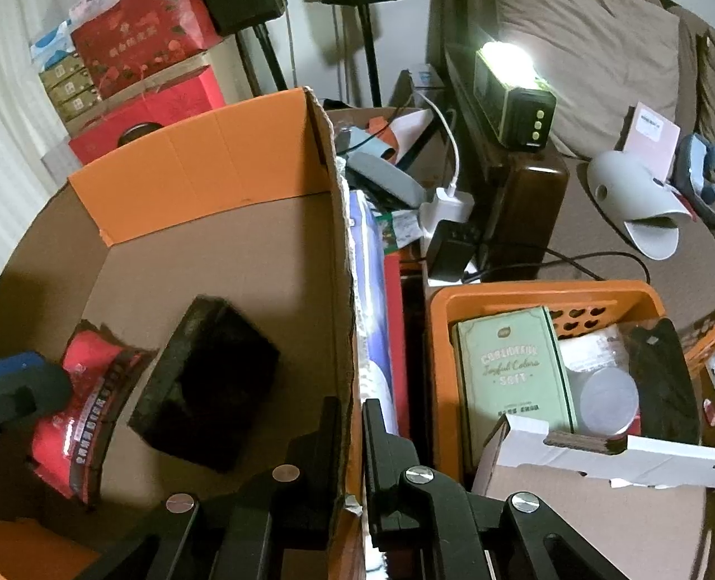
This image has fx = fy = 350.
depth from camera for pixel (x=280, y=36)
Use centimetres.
It's 78 cm away.
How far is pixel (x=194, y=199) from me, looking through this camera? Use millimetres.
About 270 mm.
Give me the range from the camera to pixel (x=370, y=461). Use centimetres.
Approximately 8 cm.
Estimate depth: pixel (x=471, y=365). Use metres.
Somewhere near 0.25 m.
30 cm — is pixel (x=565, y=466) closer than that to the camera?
yes
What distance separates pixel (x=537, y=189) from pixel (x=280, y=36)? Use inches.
The distance is about 35 in.
